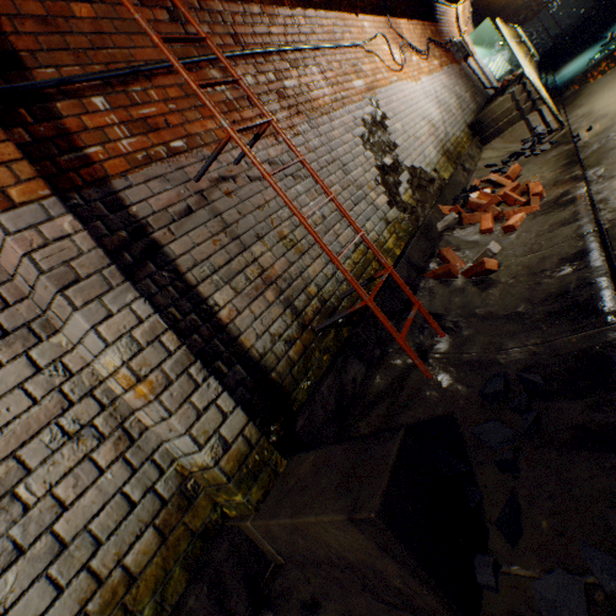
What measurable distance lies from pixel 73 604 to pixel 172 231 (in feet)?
5.40

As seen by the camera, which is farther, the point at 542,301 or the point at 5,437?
the point at 542,301

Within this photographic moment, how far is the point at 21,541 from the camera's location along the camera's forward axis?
4.50 feet

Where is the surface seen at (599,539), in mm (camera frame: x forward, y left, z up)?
(1316, -935, -735)

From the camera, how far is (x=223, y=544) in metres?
1.70

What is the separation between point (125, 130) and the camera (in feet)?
7.33

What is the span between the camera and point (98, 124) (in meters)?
2.12

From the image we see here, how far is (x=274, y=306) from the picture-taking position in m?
2.51

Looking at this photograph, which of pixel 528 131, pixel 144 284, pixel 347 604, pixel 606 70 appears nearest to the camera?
pixel 347 604

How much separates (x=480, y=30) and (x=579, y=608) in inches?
669

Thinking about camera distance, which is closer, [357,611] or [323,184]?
[357,611]

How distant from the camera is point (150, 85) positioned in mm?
2468

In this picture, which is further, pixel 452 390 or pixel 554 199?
pixel 554 199

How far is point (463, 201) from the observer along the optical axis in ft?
15.9

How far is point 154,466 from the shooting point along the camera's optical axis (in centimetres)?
172

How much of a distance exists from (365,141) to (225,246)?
268 cm

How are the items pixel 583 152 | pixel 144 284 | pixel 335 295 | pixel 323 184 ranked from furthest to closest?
pixel 583 152 → pixel 335 295 → pixel 323 184 → pixel 144 284

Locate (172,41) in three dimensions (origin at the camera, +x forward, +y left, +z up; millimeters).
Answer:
(2131, 773, 1527)

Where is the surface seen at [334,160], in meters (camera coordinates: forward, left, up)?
(3.76, -0.26, 1.47)

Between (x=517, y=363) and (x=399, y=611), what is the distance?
136 centimetres

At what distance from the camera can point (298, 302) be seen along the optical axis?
2.67 metres

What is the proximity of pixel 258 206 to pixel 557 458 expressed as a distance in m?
2.22

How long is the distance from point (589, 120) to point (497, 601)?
6978mm
